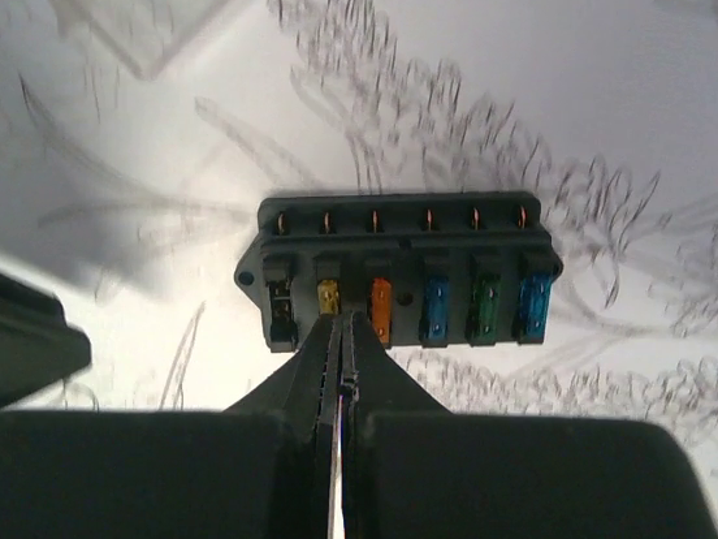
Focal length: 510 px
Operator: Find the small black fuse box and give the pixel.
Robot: 402,253
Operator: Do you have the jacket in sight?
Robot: No
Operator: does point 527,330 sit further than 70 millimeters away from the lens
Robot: Yes
